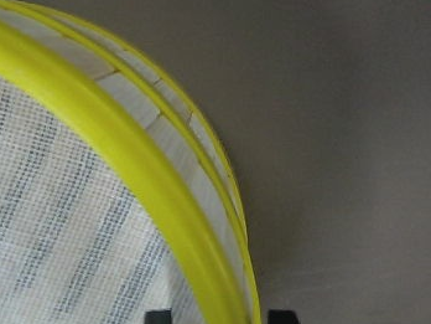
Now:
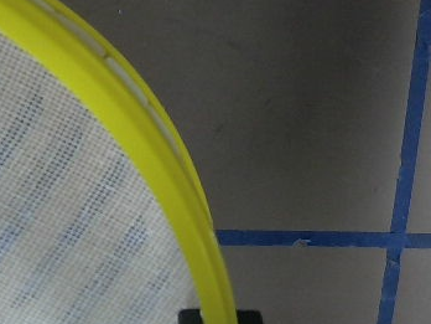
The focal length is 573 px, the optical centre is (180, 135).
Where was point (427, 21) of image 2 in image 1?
out of view
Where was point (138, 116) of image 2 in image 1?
moved
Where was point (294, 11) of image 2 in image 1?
out of view
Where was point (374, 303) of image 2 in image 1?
out of view
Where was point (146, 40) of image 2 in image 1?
out of view
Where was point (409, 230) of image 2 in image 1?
out of view
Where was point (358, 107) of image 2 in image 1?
out of view
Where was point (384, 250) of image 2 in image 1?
out of view
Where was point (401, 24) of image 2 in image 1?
out of view
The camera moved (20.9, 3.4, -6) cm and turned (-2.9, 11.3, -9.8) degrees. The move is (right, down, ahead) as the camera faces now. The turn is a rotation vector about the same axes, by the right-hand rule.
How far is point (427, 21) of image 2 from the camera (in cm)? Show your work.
Same point in image 1: out of view, so can't triangulate
Depth by eye ≈ 32.0 cm
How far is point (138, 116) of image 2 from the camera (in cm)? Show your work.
Same point in image 1: it moved, so can't triangulate
Depth by eye ≈ 11.6 cm
